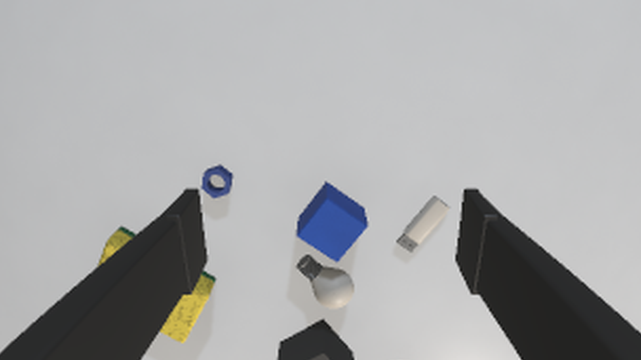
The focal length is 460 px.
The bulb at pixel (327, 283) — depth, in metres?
0.317 m, roughly.
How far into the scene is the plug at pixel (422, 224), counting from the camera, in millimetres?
321 mm, roughly.
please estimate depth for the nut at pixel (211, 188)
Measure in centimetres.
Close to 31.6 cm.
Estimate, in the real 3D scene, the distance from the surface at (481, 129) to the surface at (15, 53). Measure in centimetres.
About 35.0 cm, straight-line.
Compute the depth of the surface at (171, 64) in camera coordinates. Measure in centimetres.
Looks like 29.4 cm.
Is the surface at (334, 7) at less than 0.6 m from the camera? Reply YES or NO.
YES
